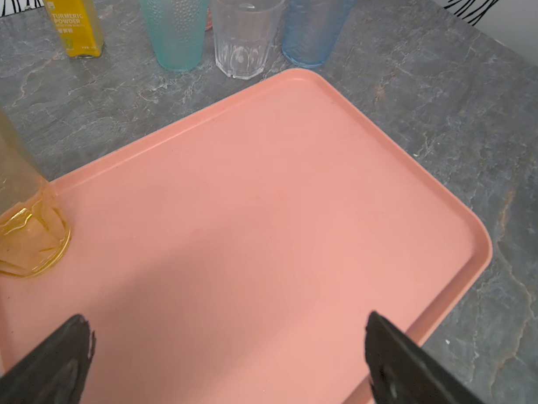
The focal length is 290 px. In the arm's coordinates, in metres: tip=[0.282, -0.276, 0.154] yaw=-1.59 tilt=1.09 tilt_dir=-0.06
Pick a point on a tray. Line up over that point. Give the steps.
Tray: pixel (261, 223)
Where the gripper would land: (212, 361)
Offset right in the picture ~ 0.043 m
Offset up in the picture ~ 0.100 m
Picture right, in the arm's axes = (cos(yaw), sin(yaw)) = (cos(-1.59), sin(-1.59)) = (-0.019, -1.000)
Picture up, in the arm's axes = (-sin(yaw), cos(yaw)) = (1.000, -0.019)
Move = offset right * picture right + offset up * picture up = 0.043 * (-0.019, -1.000) + 0.100 * (1.000, -0.019) = (0.099, -0.045) m
Target = tip + move = (0.282, -0.276) + (0.099, -0.045) = (0.381, -0.321) m
Length of the move = sqrt(0.099**2 + (-0.045)**2) = 0.109 m
Lined up already (within 0.02 m)? 0.109 >= 0.02, so no
